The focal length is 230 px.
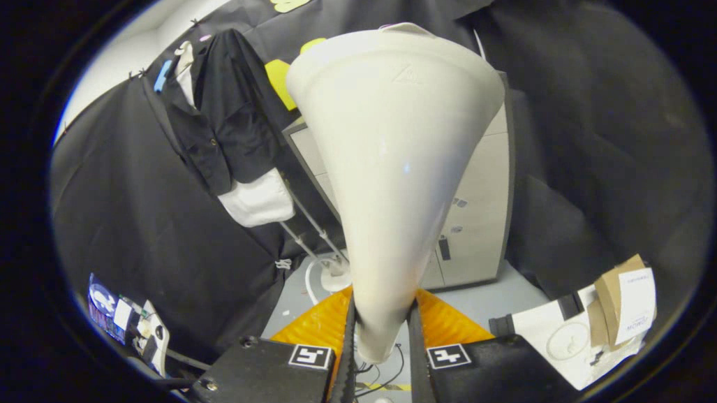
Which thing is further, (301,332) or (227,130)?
(227,130)

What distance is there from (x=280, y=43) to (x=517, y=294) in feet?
6.084

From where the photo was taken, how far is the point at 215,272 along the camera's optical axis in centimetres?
127.5

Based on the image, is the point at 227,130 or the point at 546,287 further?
the point at 546,287

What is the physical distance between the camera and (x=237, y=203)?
0.711m

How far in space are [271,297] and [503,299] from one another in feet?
5.316

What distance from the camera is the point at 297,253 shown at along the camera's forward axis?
5.547 feet

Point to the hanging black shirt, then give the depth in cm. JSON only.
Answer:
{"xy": [222, 108], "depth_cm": 53.4}

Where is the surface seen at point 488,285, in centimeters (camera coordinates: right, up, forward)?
(69.0, -53.3, 99.4)

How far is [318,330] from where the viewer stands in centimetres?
8.9

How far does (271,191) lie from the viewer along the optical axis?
65.6 cm

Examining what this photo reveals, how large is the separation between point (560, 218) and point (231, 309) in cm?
206.2

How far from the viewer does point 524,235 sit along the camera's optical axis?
0.857m

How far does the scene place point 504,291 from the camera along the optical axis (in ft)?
3.033

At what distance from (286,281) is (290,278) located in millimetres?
44

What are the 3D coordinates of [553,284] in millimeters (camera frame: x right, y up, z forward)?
(879, -454, 661)

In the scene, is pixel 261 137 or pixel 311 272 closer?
pixel 261 137

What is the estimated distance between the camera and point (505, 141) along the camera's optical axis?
0.429 metres
